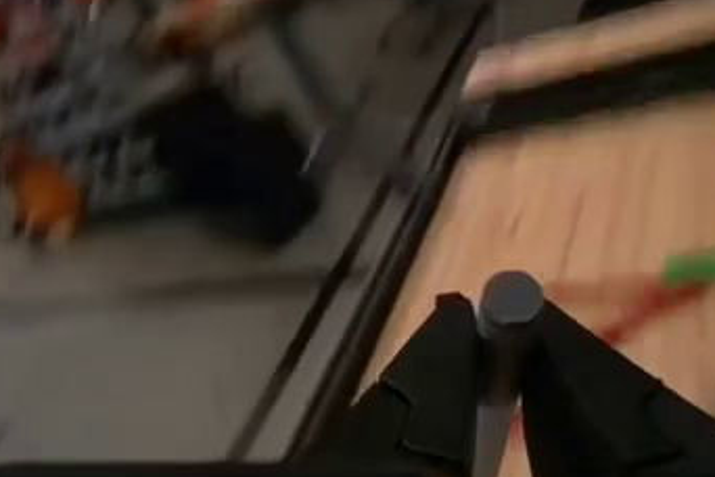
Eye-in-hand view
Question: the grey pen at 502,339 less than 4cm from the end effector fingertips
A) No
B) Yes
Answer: B

